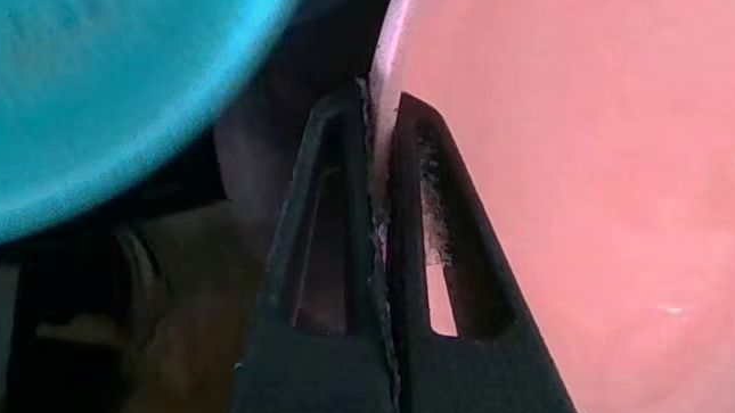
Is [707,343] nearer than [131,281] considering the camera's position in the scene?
No

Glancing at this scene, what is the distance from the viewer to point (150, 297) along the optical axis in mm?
159

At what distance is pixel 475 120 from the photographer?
16.4cm

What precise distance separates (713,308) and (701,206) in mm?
30

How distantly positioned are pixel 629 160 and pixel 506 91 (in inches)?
1.82

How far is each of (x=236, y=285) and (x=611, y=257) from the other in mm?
98

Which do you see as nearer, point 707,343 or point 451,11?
point 451,11

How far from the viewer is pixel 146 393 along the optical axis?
6.52 inches

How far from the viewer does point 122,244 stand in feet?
0.500

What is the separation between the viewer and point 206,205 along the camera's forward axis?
15.8cm

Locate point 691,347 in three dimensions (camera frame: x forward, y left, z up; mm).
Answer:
(215, -89, -38)

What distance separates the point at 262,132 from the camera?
0.516ft

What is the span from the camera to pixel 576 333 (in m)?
0.196

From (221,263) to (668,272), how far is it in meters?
0.123

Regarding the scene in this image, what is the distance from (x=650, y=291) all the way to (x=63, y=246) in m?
0.152

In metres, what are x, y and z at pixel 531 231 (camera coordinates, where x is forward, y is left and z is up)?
(0.183, -0.039, -0.005)

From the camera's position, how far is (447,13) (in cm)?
14.9

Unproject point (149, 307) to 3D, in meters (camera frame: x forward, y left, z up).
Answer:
(0.160, 0.047, -0.022)

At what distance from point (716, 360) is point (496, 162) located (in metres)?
0.097

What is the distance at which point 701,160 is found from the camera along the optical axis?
20.6 centimetres
